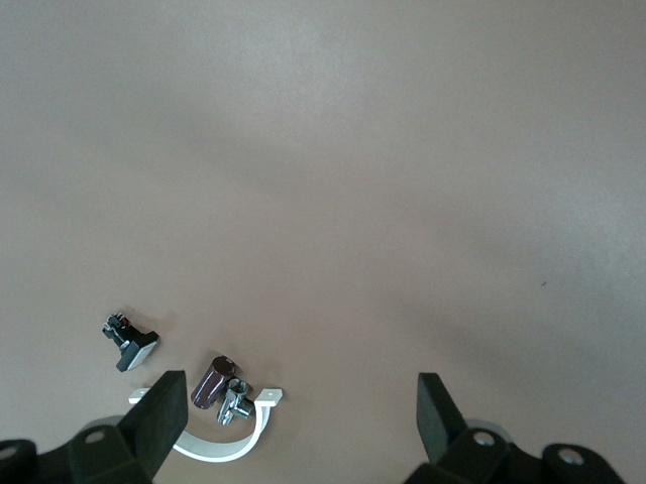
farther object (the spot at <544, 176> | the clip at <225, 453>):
The clip at <225, 453>.
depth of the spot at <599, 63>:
32 centimeters.
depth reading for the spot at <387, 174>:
37 centimeters.
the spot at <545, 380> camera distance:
39 centimeters.
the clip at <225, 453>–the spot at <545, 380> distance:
38 centimeters.
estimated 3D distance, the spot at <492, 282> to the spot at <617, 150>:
15 centimeters.
